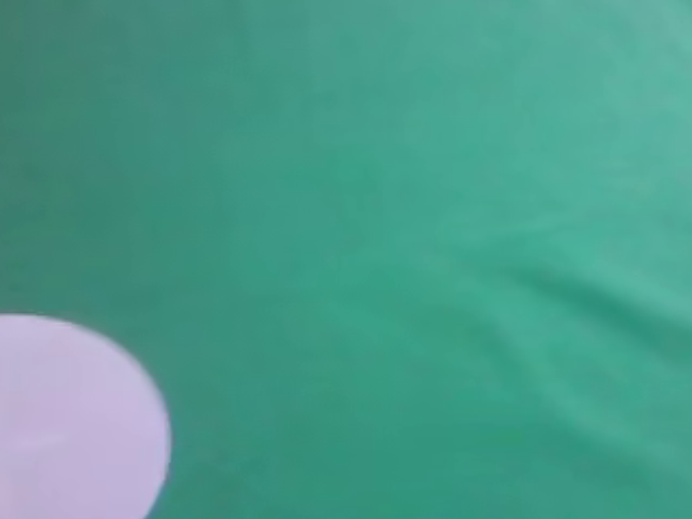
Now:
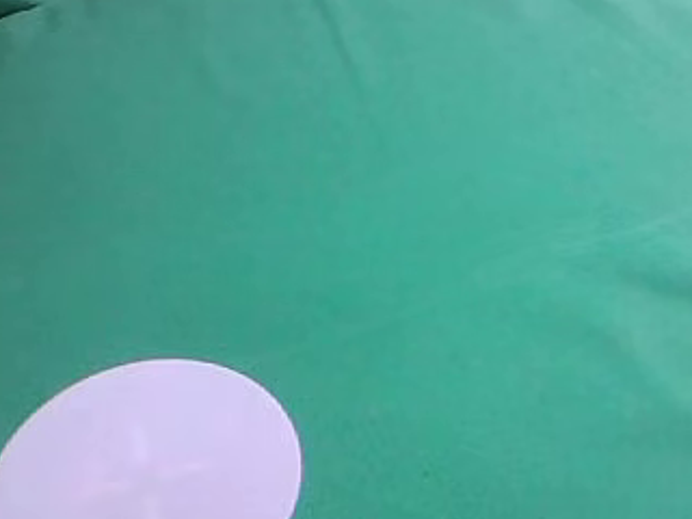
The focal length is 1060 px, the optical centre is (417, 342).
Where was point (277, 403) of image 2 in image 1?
[145, 373]
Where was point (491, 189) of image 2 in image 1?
[382, 159]
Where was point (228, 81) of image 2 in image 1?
out of view
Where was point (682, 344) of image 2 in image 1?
[564, 350]
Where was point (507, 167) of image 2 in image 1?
[399, 137]
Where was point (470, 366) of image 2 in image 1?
[352, 352]
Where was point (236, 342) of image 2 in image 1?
[101, 302]
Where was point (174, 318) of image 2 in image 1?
[30, 267]
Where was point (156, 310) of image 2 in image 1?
[10, 255]
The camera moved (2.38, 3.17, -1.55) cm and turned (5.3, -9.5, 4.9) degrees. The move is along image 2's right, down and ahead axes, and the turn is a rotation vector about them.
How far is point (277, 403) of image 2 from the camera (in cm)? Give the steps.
Same point in image 1: (145, 373)
Lens distortion: small
Without the rotation = (145, 373) rotated by (-5.3, 9.5, -4.9) degrees = (332, 485)
Shift in y = 485 - 403 = 82 px
Pixels from centre = 485 - 342 = 143 px
Depth = (focal length * move down - pixels from centre * move ahead) / shift = (1060 * 3.17 - 143 * (-1.55)) / 82 = (3360.2 - (-221.65)) / 82 = 3581.85 / 82 = 43.7 cm
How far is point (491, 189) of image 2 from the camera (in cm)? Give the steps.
Same point in image 1: (382, 159)
Lens distortion: small
Without the rotation = (382, 159) rotated by (-5.3, 9.5, -4.9) degrees = (547, 254)
Shift in y = 254 - 189 = 65 px
Pixels from centre = 254 - 342 = -88 px
Depth = (focal length * move down - pixels from centre * move ahead) / shift = (1060 * 3.17 - (-88) * (-1.55)) / 65 = (3360.2 - 136.4) / 65 = 3223.8 / 65 = 49.6 cm
